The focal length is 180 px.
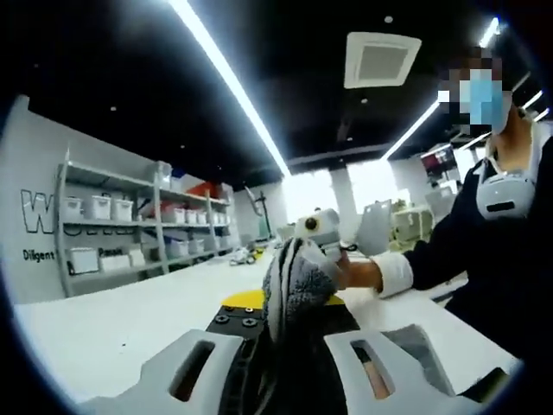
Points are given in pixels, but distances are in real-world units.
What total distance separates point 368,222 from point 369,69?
186.2 cm

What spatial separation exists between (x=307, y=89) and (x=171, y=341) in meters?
2.968

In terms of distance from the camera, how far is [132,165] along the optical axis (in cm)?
235.4

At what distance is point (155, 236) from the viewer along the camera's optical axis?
2637mm

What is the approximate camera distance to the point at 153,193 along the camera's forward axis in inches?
96.21

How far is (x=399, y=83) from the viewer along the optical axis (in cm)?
178.0

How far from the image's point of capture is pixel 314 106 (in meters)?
2.788

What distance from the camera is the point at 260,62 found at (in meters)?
1.685

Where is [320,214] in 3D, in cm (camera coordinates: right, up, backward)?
(7.2, -1.5, -32.2)

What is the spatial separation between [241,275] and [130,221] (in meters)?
1.758

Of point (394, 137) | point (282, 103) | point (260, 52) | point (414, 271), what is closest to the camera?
point (414, 271)

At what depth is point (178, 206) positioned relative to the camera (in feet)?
11.299

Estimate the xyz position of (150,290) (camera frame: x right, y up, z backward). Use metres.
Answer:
(-0.584, -0.377, -0.613)

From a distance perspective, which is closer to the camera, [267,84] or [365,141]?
[267,84]

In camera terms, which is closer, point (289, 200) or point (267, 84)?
point (267, 84)

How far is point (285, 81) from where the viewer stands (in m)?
2.111

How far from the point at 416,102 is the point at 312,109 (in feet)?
7.267

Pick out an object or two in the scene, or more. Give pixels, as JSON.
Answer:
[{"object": "white table", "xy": [113, 325]}, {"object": "grey terry-cloth towel", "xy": [292, 285]}]
